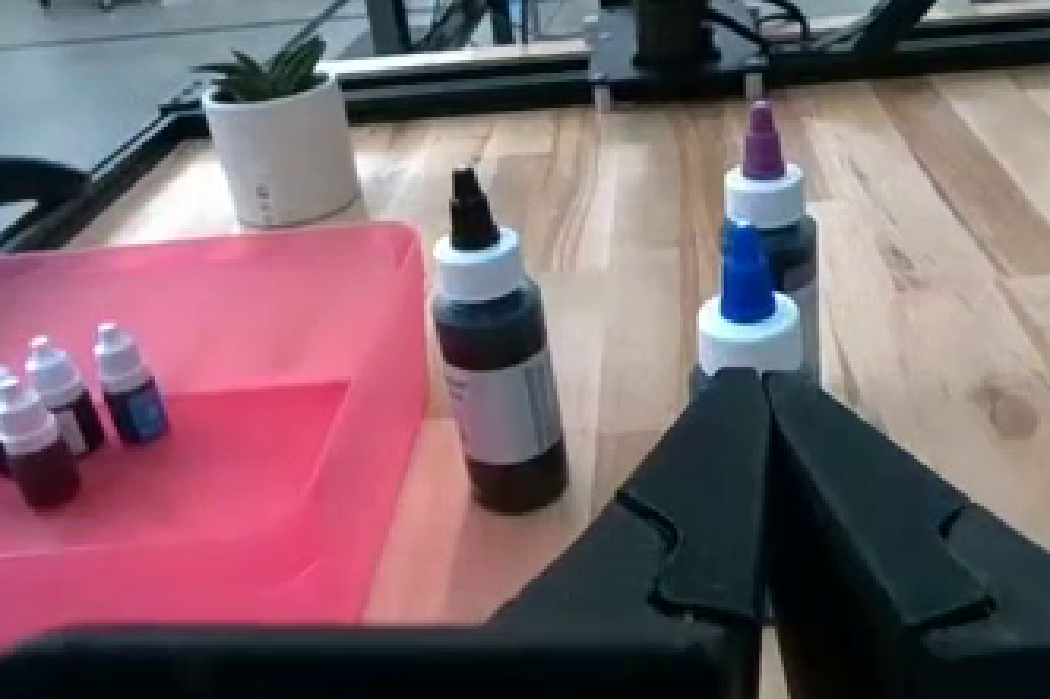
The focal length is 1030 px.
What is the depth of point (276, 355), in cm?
44.1
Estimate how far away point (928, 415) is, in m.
0.393
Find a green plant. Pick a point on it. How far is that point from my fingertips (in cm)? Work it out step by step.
Where the fingertips would meet: at (776, 426), depth ≈ 11.0 cm
Green plant: at (248, 80), depth ≈ 58.8 cm
Forward = object depth - fingertip depth = 58.8 - 11.0 = 47.8 cm
Right of the fingertips ≈ -26.0 cm
Down from the fingertips ≈ -11.5 cm
Distance = √(forward² + right² + down²) = √(47.8² + (-26.0)² + (-11.5)²) = 55.6 cm
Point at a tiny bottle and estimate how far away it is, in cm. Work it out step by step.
Position in the image: (137, 406)
Edges: (109, 325), (148, 442)
Size in pixels = √((148 - 109)² + (442 - 325)²) = 123 px
Physical size ≈ 5.0 cm
Depth = focal length × physical size / size in pixels = 1030 × 5.0 / 123 = 41.9 cm
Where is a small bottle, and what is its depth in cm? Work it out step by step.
Position in the image: (488, 311)
Edges: (463, 168), (522, 511)
Size in pixels = √((522 - 463)² + (511 - 168)²) = 348 px
Physical size ≈ 12.2 cm
Depth = focal length × physical size / size in pixels = 1030 × 12.2 / 348 = 36.1 cm
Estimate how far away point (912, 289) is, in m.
0.481
